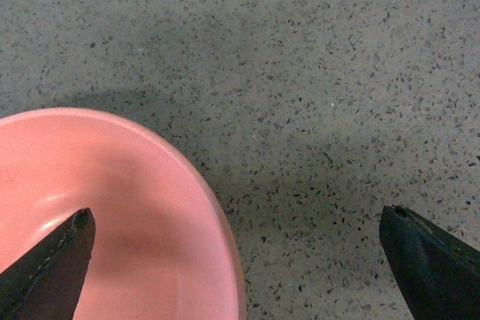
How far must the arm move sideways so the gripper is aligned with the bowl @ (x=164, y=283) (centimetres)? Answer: 2.2 centimetres left, more or less.
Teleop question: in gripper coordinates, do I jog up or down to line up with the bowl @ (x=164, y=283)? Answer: It's down.
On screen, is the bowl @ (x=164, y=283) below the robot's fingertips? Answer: Yes.
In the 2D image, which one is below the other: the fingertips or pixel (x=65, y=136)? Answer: The fingertips appear below pixel (x=65, y=136) in the 2D image.
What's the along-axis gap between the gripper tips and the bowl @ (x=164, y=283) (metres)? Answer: About 0.023 metres along the axis.
